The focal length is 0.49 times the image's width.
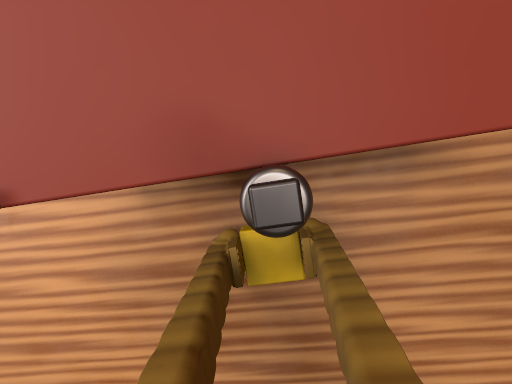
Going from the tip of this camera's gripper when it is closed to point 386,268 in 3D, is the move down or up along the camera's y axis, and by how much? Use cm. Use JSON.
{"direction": "down", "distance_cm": 2.6}

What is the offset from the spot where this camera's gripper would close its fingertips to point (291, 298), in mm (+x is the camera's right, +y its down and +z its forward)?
(22, 60, 35)

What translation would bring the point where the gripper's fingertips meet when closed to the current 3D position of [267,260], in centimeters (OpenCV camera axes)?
(-0.4, 0.9, -0.8)

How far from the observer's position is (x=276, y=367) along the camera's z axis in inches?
10.80

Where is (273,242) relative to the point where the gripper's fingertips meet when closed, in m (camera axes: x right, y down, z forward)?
(0.001, -0.006, -0.010)

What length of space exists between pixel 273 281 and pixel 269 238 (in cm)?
3.8

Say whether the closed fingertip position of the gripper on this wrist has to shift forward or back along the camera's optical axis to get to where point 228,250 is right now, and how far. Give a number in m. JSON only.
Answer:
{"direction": "back", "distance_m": 0.034}

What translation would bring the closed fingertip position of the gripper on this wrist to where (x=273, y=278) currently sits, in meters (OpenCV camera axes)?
(0.001, 0.025, -0.006)

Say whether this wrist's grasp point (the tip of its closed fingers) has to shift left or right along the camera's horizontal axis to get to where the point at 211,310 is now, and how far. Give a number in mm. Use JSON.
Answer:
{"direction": "left", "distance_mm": 35}

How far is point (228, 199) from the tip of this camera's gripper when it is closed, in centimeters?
6.4

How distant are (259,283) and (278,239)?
0.04 m

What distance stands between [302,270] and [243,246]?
0.178ft

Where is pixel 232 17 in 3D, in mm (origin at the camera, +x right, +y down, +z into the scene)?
(-10, -72, 106)

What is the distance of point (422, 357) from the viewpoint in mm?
263

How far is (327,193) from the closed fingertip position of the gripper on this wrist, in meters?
0.07

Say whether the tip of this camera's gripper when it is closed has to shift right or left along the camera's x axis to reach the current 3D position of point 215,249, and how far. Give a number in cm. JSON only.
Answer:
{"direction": "left", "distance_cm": 4.5}

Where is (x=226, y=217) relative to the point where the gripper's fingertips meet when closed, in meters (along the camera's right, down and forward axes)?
(-0.043, -0.024, 0.028)

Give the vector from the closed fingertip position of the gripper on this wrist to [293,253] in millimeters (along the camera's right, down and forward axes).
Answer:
(18, 3, -10)

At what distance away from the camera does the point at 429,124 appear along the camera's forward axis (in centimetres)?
10.7

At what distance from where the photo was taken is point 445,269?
0.820ft
